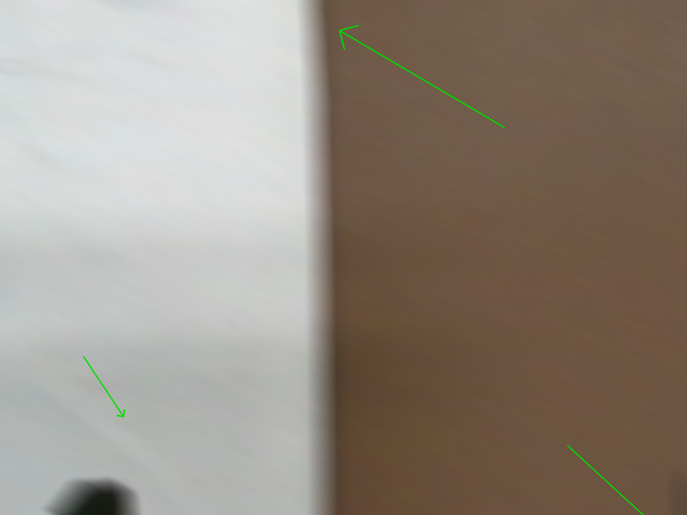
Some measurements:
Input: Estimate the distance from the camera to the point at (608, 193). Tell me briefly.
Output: Approximately 24.2 inches.
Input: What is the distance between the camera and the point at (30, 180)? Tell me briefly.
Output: Approximately 25.9 inches.
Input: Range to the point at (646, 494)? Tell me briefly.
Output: Roughly 25.3 inches from the viewpoint.
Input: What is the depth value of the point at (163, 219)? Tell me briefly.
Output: Looks like 25.7 inches.
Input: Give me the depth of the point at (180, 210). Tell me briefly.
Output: I'd estimate 25.6 inches.
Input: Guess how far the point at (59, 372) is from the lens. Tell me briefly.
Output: Estimated at 26.6 inches.
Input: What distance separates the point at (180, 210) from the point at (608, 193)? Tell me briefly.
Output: I get 11.3 inches.
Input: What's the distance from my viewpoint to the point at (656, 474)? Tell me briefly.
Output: The point at (656, 474) sits about 25.2 inches away.
